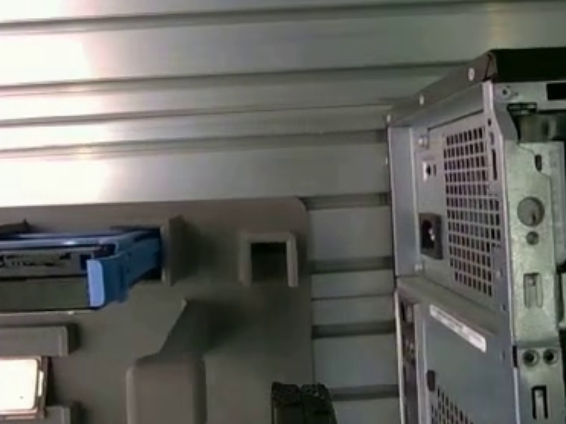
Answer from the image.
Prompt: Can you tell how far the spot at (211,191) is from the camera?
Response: 371 mm.

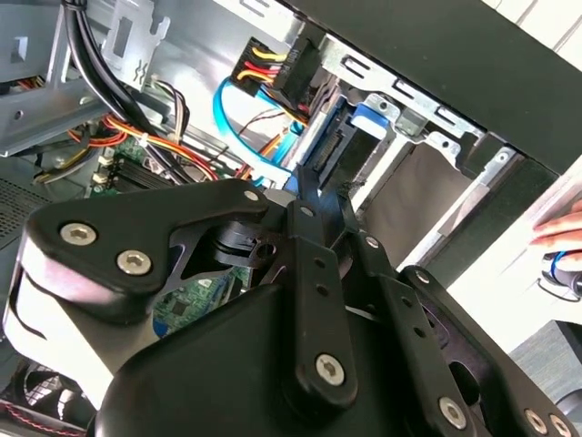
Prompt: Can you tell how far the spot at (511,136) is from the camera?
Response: 152 mm.

